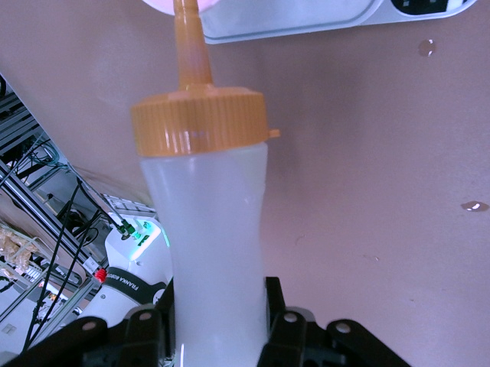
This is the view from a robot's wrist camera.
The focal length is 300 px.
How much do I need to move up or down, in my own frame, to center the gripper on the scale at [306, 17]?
up: 169 millimeters
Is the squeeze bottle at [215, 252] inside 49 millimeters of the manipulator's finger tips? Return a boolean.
false
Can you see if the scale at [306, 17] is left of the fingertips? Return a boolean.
false
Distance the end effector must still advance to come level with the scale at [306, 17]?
58 millimeters
